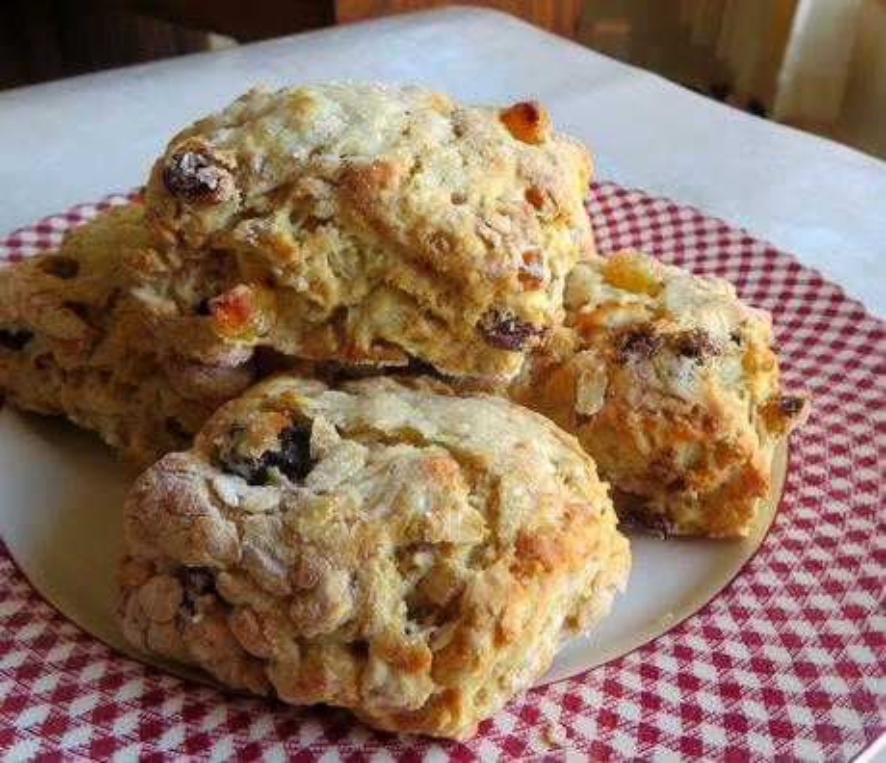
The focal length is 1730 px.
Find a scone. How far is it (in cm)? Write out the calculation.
Position in the image: (372, 550)
Edge pixels: (126, 546), (626, 550)
Size in the image = sqrt((626 - 126)^2 + (550 - 546)^2) = 500 px
True size ≈ 7.8 cm
Depth = focal length * true size / size in the image = 1730 * 7.8 / 500 = 27.0 cm
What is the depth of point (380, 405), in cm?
29.0
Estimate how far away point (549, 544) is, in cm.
26.9
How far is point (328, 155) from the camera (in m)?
0.29
